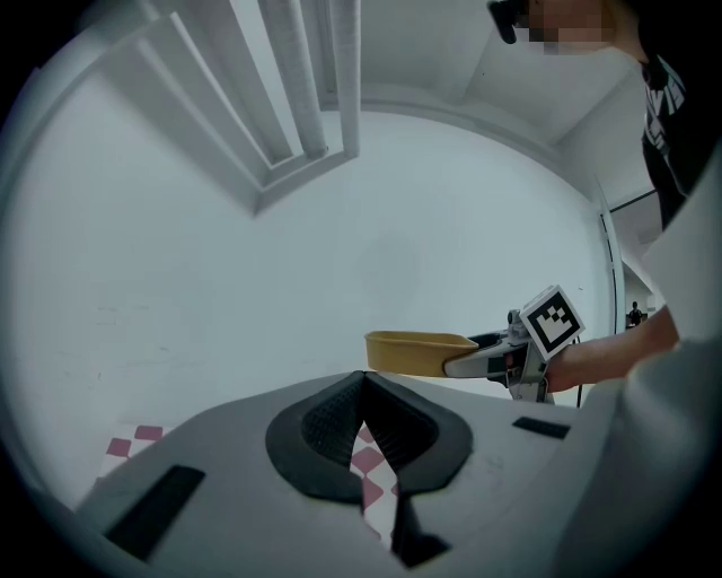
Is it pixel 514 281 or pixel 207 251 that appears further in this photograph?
pixel 514 281

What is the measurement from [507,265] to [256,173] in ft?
4.857

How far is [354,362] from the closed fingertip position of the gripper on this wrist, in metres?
0.671

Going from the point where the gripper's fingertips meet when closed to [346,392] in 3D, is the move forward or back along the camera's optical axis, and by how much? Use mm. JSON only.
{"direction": "back", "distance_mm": 23}

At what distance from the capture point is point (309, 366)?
714 mm

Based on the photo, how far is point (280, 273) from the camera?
2.510 feet

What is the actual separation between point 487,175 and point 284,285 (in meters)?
1.396

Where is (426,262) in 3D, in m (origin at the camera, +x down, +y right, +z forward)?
(-0.122, 0.304, 0.773)

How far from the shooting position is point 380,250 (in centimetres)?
77.9

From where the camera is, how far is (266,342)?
72.4 cm

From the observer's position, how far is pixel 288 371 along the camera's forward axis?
2.325 ft

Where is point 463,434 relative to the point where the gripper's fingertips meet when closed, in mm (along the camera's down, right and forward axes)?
(0, 28, -65)

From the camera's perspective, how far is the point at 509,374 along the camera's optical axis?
0.558ft

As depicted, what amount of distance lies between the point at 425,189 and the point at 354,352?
0.916 metres

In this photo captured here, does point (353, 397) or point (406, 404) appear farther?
point (353, 397)

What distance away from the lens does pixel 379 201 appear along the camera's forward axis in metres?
0.810

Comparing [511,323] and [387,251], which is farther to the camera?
[387,251]

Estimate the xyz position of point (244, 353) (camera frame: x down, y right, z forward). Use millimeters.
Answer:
(327, -587, 714)

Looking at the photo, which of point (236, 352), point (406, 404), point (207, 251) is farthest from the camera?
point (236, 352)

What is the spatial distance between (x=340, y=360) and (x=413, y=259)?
57.4 centimetres

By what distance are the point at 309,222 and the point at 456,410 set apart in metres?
0.883

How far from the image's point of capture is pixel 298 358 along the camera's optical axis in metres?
0.718

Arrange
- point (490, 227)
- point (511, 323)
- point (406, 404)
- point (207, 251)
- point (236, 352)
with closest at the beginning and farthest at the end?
point (406, 404)
point (511, 323)
point (207, 251)
point (236, 352)
point (490, 227)

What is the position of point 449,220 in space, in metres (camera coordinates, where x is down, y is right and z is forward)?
(-0.353, 0.453, 0.800)

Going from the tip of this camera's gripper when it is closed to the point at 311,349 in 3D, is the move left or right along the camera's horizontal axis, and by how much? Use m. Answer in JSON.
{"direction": "left", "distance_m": 0.236}

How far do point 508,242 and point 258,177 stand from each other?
1475 mm

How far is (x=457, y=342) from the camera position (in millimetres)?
272
